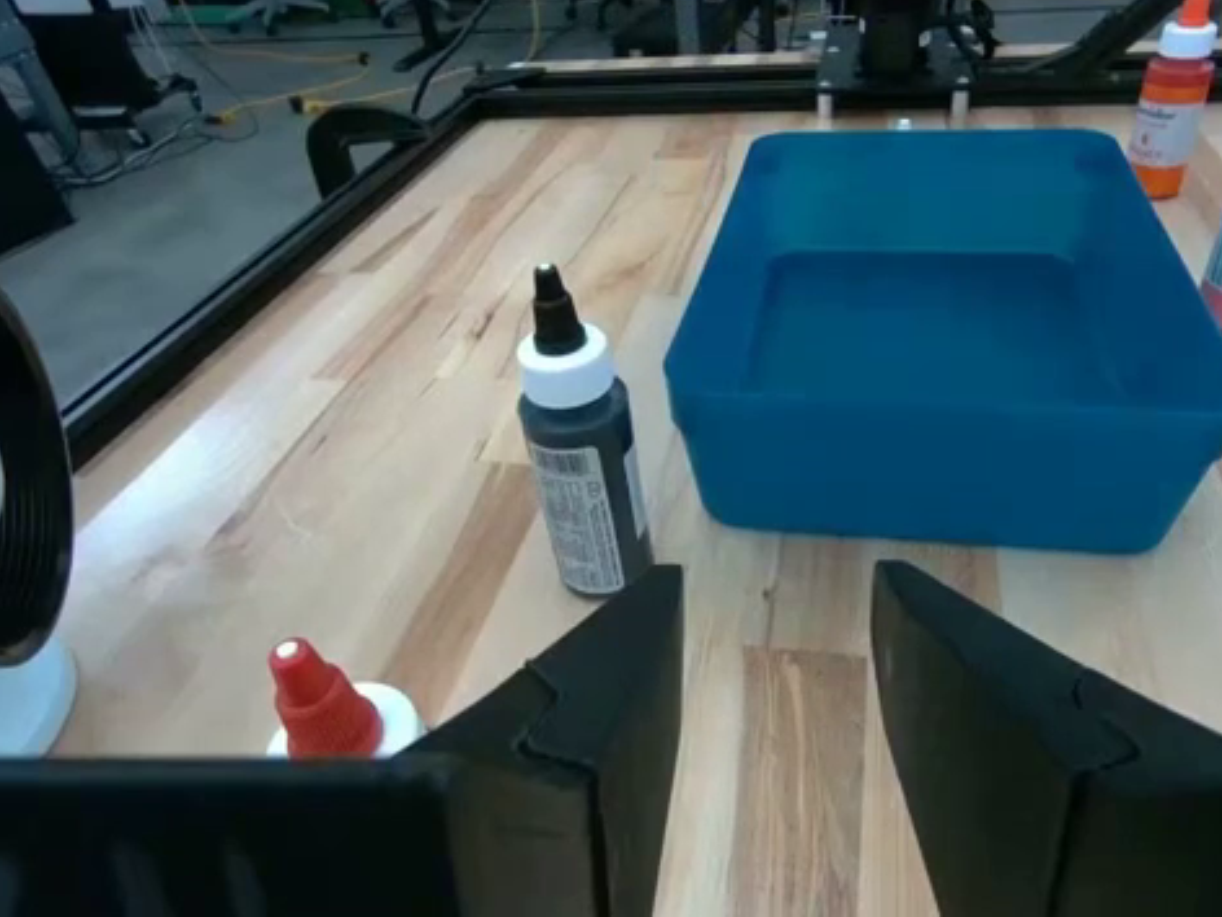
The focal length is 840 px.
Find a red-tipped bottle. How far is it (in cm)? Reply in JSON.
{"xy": [348, 721], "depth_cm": 13.9}
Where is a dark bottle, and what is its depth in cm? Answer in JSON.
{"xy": [573, 407], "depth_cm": 25.2}
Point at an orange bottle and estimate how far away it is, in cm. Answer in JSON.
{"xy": [1181, 71], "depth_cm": 47.5}
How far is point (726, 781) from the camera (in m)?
0.24
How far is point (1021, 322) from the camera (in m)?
0.42
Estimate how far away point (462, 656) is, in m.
0.28
